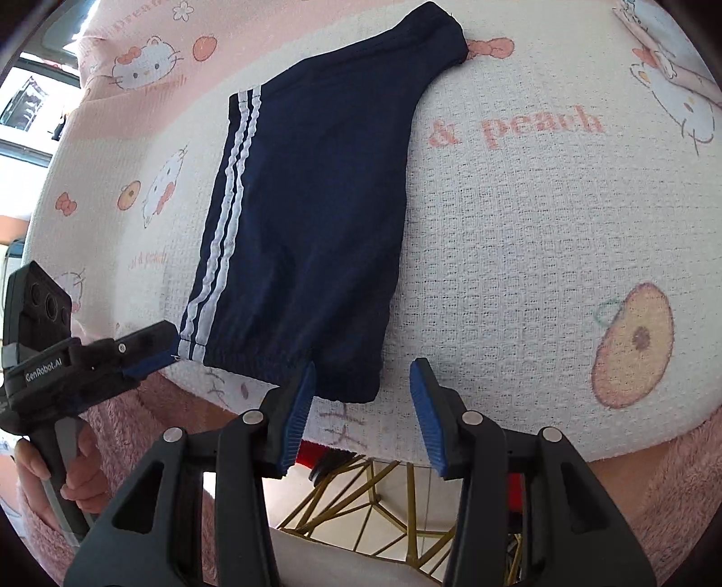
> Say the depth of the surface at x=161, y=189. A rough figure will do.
It's about 29 centimetres away.
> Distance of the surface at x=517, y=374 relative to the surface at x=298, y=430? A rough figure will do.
Close to 9 centimetres.
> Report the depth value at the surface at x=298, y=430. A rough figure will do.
Around 8 centimetres.
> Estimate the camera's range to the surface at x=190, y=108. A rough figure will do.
31 centimetres or so.
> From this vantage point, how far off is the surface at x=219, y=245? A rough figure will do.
It's about 17 centimetres away.
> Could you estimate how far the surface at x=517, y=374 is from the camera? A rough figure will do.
Around 10 centimetres.
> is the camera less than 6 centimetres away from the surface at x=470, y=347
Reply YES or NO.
NO
